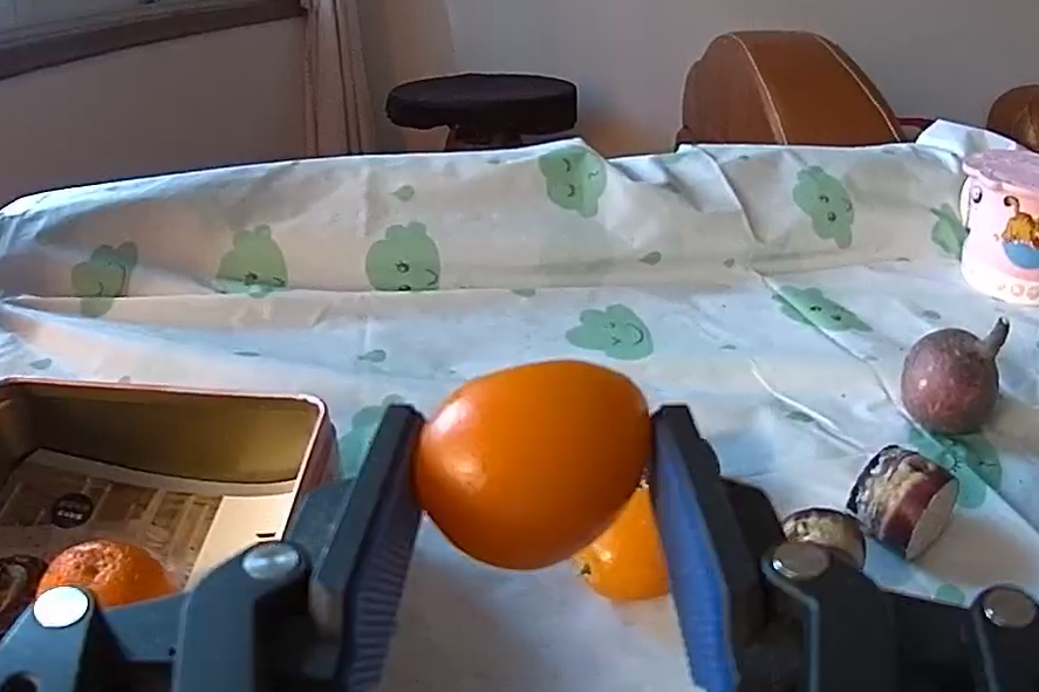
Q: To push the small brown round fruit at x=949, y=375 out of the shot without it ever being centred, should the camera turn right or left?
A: left
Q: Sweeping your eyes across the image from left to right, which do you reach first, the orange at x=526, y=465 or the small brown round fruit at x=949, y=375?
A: the orange
